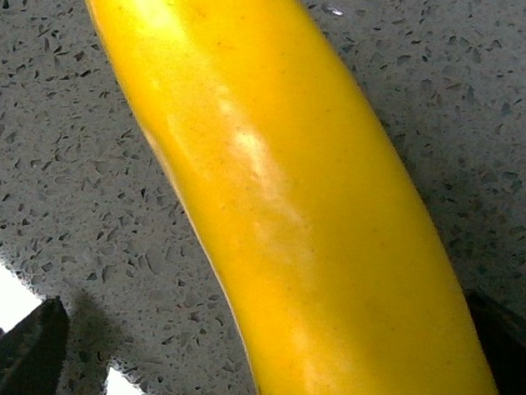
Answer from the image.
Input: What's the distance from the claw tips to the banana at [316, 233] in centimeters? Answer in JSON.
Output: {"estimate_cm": 3.3}
